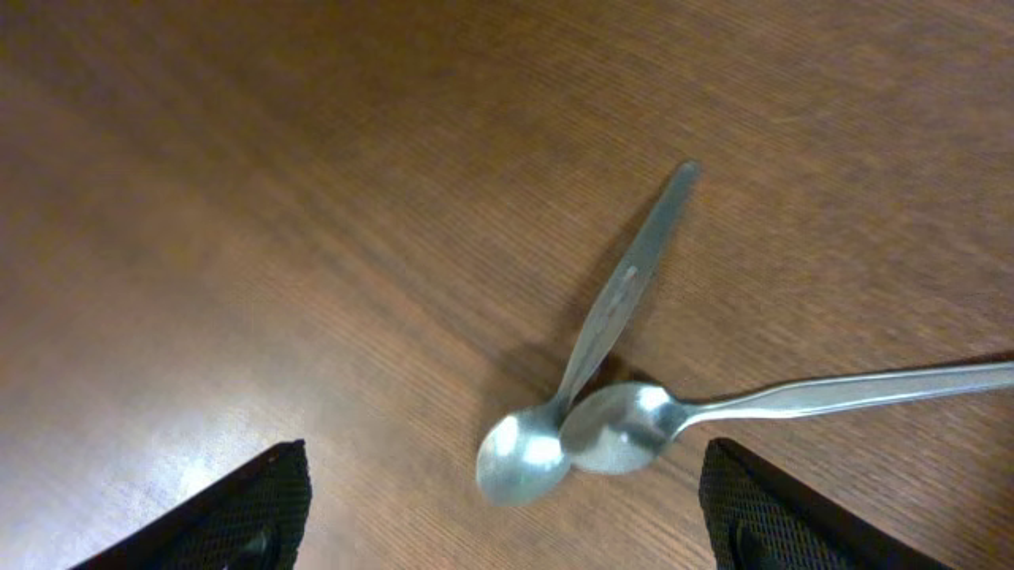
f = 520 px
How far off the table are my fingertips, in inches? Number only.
3.3
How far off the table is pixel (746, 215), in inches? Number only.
0.0
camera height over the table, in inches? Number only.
7.0
